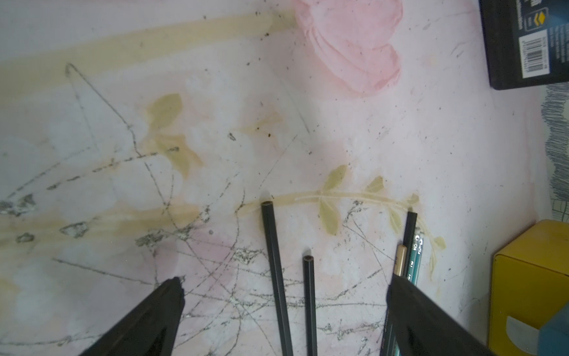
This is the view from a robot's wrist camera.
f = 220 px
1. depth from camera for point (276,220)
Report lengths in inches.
5.6 inches.
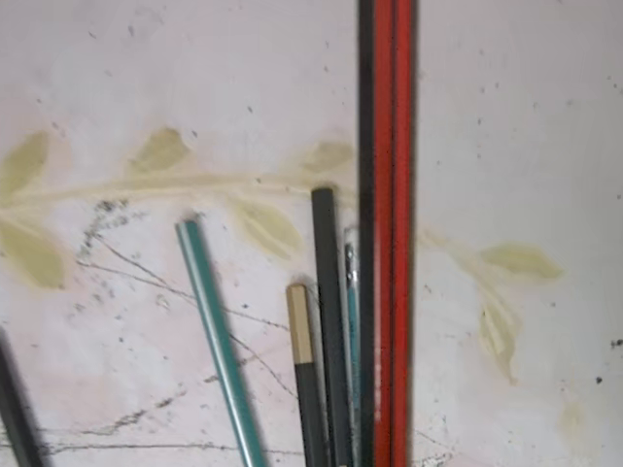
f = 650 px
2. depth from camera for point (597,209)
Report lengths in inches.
8.8 inches.
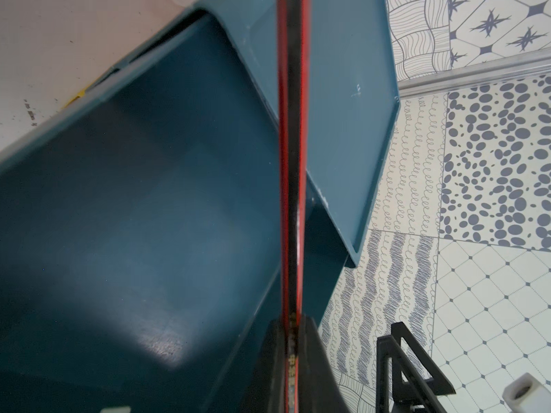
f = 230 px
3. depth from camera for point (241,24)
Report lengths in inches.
3.3 inches.
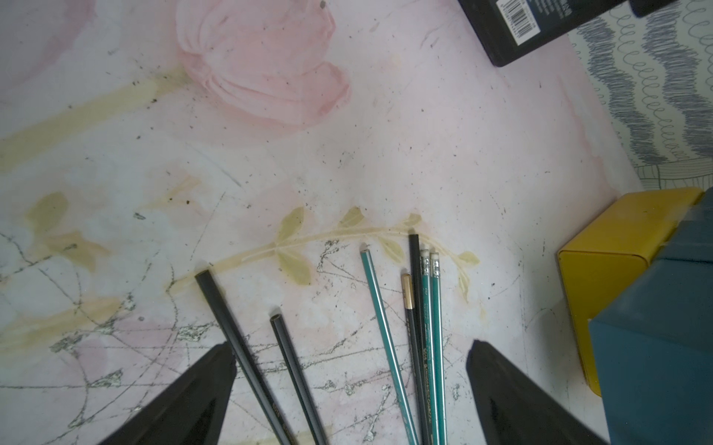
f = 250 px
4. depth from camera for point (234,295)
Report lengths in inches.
5.9 inches.
